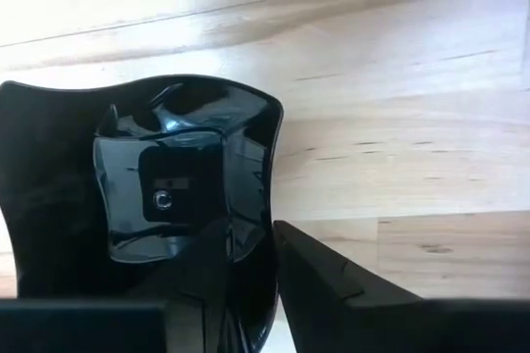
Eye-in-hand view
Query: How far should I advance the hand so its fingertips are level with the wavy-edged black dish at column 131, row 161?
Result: Moving straight along its axis, the tool tip reaches the level of the wavy-edged black dish at column 131, row 161 after 0.8 cm.
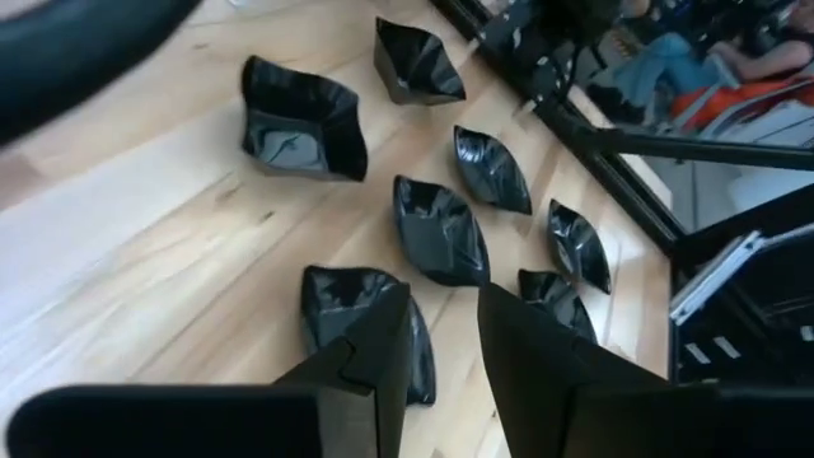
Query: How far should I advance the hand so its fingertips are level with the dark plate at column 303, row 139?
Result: Moving straight along its axis, the tool tip reaches the level of the dark plate at column 303, row 139 after 19.4 cm.
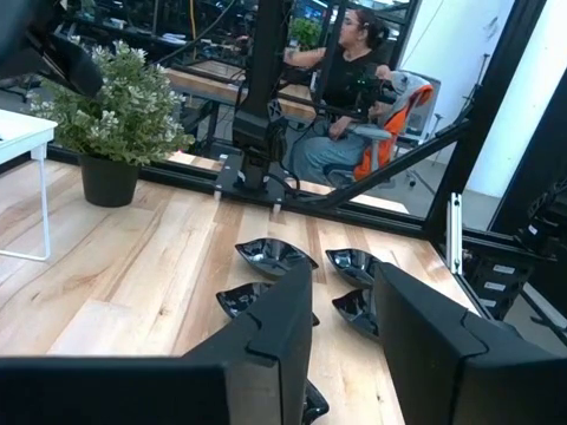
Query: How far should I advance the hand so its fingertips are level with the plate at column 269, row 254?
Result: Moving straight along its axis, the tool tip reaches the level of the plate at column 269, row 254 after 36.8 cm.
